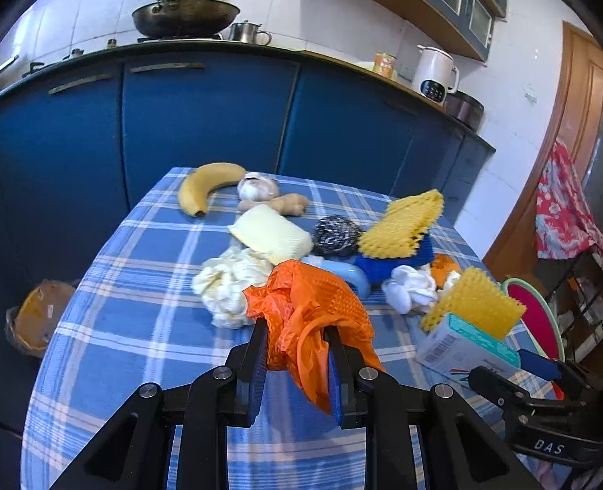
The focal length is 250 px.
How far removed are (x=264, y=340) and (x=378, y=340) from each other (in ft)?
0.439

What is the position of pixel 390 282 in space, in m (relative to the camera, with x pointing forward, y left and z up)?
(0.212, -0.081, -0.033)

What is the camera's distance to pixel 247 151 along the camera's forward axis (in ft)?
1.808

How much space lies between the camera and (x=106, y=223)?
0.462 m

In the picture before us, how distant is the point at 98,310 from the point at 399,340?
26.1 cm

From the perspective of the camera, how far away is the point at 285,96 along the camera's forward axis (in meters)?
0.500

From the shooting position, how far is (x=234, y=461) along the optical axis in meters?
0.096

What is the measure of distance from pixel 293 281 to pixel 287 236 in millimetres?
130

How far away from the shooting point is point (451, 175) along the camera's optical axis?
1.012 metres

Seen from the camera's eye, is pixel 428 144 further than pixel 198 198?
Yes

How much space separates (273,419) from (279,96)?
58.4cm

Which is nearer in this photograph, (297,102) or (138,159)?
(138,159)

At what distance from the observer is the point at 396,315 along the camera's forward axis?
218 millimetres

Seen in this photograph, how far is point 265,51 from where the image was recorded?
40.3cm

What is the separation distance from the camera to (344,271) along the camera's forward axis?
0.737 ft

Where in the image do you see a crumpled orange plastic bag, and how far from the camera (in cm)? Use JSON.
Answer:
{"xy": [303, 308], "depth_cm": 10.2}

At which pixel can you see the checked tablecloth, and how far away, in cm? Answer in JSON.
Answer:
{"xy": [135, 340], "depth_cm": 14.0}

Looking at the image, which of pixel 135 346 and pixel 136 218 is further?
pixel 136 218

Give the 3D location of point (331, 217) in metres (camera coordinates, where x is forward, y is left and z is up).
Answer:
(0.262, -0.032, 0.029)
